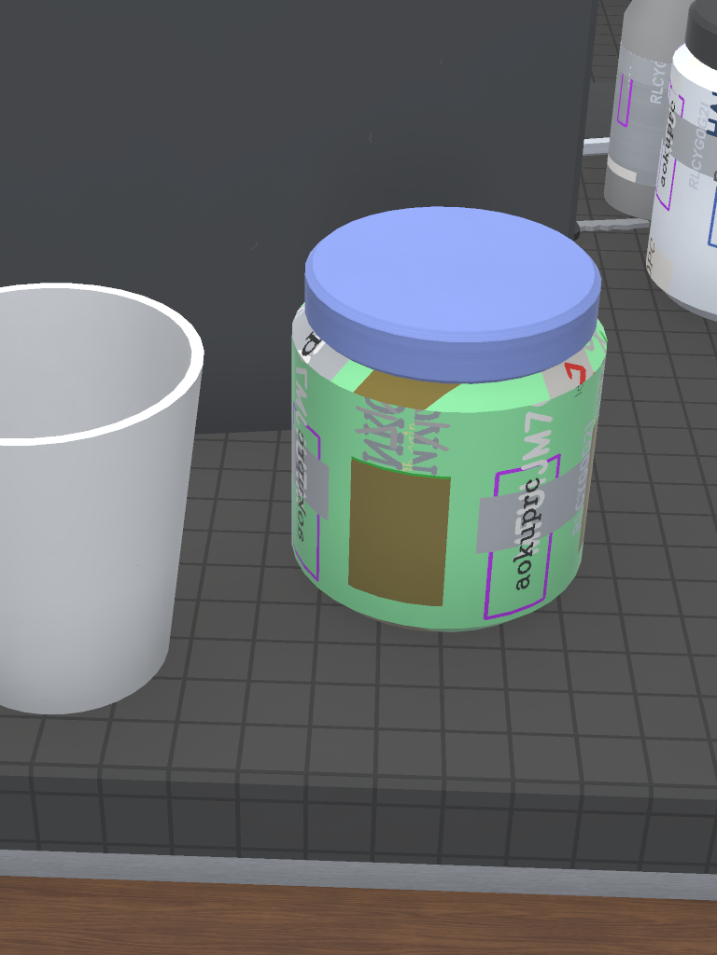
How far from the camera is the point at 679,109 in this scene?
1.925 ft

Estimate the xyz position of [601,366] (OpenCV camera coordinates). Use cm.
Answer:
(6.4, -2.9, 43.2)

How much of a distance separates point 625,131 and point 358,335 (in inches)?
12.12

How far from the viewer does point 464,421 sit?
0.41 metres

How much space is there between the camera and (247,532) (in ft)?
1.61

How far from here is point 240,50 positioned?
469 mm

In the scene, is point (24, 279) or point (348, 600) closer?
point (348, 600)

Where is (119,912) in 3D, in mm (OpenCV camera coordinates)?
(-216, 394, 1484)

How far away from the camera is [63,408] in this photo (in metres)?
0.44

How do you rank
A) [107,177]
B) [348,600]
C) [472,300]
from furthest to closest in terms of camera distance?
1. [107,177]
2. [348,600]
3. [472,300]

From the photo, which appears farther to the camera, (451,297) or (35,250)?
(35,250)

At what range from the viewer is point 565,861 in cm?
41.8

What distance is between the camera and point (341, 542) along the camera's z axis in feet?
1.45

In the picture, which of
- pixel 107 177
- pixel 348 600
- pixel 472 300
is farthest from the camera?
pixel 107 177

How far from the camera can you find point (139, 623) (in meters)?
0.41

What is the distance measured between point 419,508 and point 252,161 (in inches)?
5.08

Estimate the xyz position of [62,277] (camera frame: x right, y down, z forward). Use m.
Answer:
(-0.091, -0.061, 0.501)

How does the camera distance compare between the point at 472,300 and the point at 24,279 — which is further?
the point at 24,279

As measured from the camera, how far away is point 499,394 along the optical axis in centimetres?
41.0

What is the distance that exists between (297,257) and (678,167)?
0.17m

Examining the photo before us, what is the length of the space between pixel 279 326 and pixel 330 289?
10.3cm

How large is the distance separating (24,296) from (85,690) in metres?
0.10

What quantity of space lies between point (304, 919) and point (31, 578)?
1156 mm
